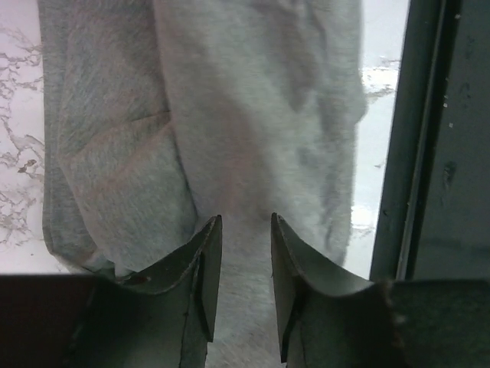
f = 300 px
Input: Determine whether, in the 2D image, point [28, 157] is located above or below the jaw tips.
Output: above
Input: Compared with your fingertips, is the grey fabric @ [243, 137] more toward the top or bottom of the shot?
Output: top
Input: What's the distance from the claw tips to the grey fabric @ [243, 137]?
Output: 4.2 cm
